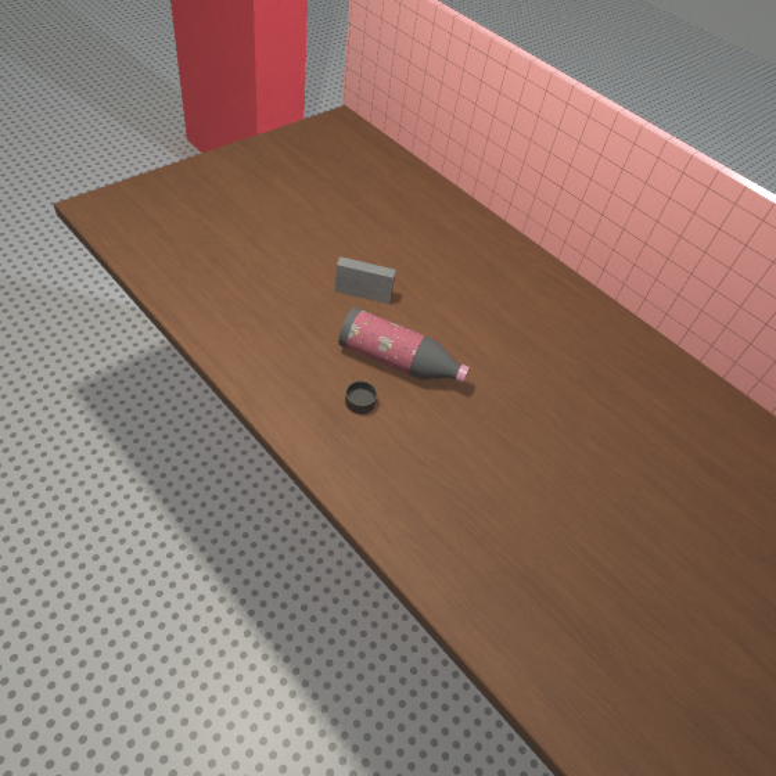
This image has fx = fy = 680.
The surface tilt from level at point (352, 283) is 90°.
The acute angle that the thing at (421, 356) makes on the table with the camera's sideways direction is 24°.
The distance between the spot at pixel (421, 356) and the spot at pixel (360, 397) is 116 millimeters.
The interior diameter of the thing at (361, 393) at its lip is 47 millimeters.
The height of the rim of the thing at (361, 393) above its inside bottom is 18 millimeters.
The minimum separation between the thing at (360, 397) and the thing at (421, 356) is 50 millimeters.
